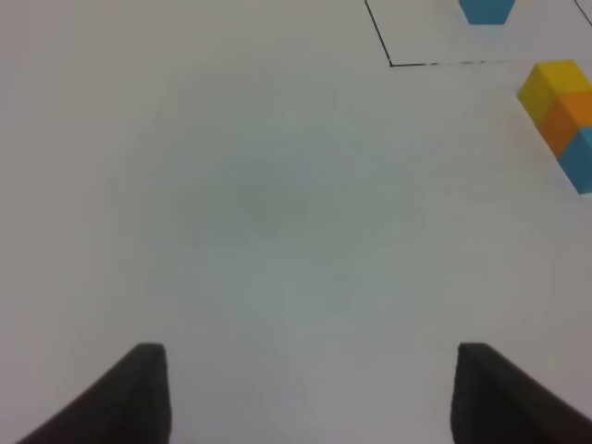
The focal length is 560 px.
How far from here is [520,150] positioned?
480mm

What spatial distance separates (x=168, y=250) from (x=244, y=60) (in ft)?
0.691

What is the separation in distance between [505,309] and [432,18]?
32.8cm

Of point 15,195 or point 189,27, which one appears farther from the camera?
point 189,27

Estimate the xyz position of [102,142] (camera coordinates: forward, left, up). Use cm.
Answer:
(43.5, 15.3, 6.4)

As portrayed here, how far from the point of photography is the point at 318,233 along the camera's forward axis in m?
0.408

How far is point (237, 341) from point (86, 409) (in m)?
0.266

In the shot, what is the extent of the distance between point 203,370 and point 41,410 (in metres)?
0.091

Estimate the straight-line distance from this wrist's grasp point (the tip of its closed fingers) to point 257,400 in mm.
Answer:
225

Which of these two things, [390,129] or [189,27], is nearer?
[390,129]

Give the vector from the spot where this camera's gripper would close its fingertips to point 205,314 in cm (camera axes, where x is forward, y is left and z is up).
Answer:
(23.7, 6.5, -2.7)

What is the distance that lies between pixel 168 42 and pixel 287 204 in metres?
0.208

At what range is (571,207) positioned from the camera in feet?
1.472

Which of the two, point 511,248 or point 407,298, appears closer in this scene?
point 407,298

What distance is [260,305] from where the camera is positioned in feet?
1.212

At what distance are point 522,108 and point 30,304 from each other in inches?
16.89

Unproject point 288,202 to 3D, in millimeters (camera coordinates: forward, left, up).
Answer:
(422, 10, 18)

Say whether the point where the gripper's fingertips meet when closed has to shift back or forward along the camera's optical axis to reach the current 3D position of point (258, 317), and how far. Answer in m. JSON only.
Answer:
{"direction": "forward", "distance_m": 0.241}

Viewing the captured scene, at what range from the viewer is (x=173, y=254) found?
385 millimetres

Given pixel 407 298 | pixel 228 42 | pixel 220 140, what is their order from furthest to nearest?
1. pixel 228 42
2. pixel 220 140
3. pixel 407 298

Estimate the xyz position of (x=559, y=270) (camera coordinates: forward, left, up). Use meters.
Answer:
(0.413, -0.188, -0.033)

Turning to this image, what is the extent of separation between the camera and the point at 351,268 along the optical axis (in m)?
0.394

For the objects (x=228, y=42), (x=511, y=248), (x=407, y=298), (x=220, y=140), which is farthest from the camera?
(x=228, y=42)

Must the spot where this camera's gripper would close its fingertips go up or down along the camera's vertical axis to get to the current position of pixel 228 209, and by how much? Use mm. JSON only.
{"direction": "up", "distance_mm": 42}

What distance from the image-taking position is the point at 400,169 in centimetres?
45.3

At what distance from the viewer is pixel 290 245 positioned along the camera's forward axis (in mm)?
399

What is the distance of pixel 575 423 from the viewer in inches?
3.46
